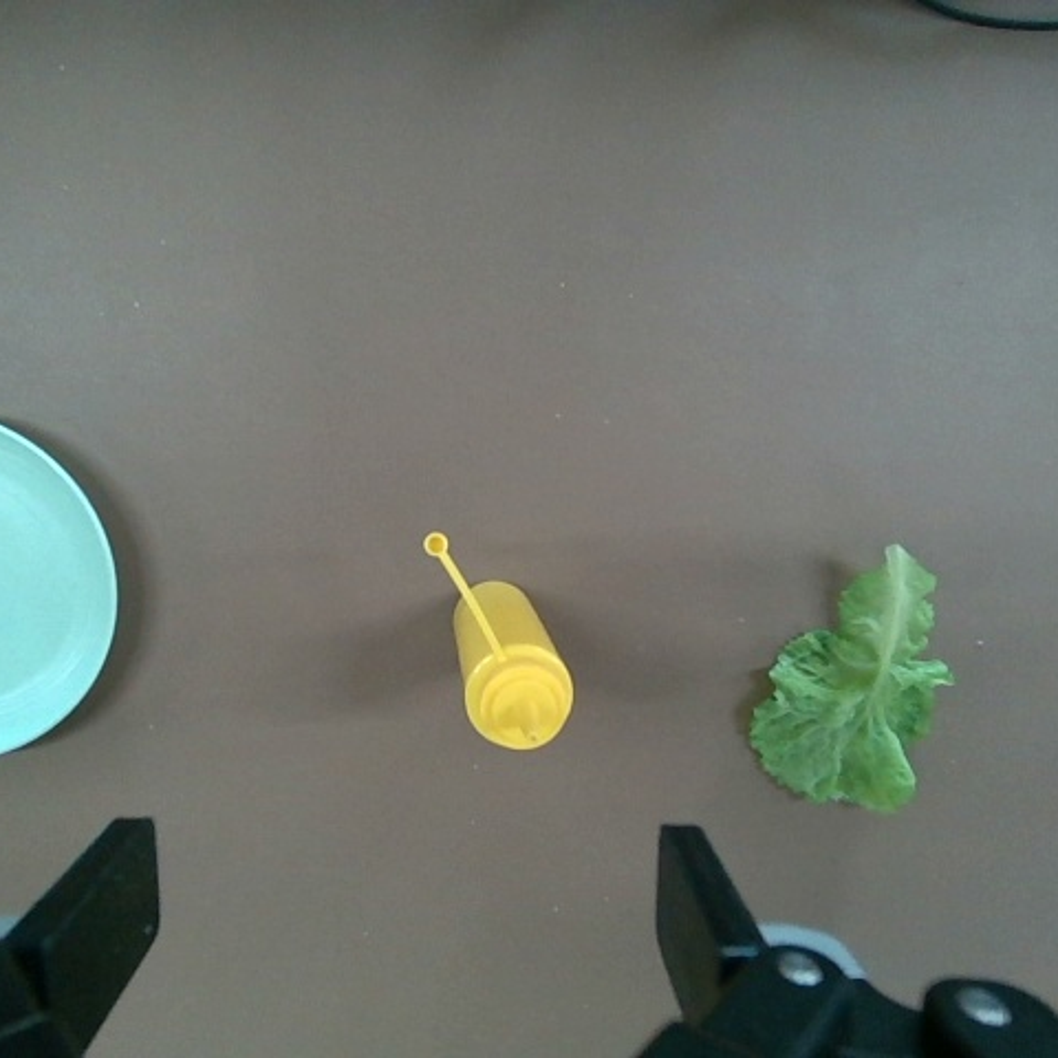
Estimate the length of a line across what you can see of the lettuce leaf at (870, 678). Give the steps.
Real span ~ 10.1 cm
Edge pixels: (783, 648), (933, 700)
Span in pixels = sqrt((933 - 783)**2 + (700 - 648)**2) = 159 px
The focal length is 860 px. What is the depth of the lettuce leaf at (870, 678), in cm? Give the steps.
Distance = focal length * real span / span in pixels = 860 * 10.1 / 159 = 54.6 cm
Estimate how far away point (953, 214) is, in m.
0.49
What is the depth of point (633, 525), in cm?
50.7
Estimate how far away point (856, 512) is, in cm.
51.5
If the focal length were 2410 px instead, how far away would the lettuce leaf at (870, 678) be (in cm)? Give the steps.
Distance = focal length * real span / span in pixels = 2410 * 10.1 / 159 = 153.1 cm
